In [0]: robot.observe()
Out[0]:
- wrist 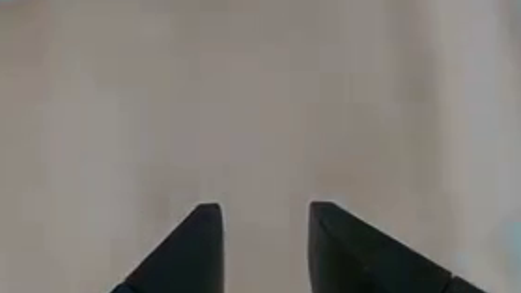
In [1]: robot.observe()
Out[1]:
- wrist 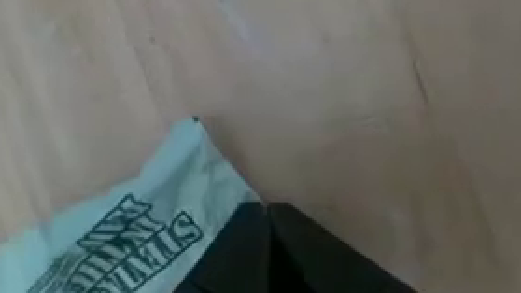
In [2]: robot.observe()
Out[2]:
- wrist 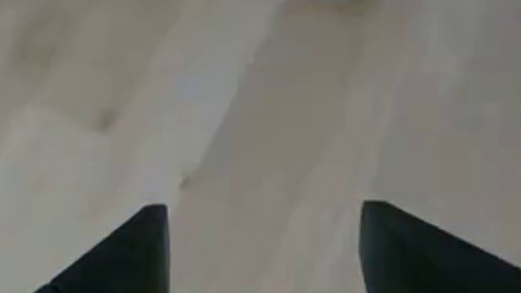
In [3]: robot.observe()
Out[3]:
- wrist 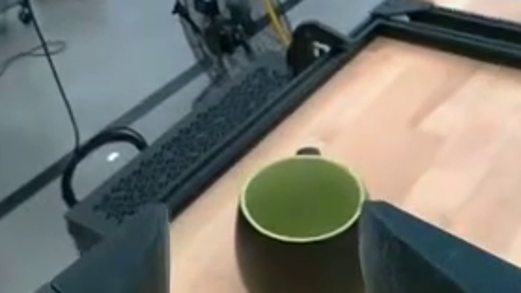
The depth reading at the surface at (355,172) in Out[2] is 276 millimetres.
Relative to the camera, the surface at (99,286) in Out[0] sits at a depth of 217 millimetres.
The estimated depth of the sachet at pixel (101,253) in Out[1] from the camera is 114 millimetres.
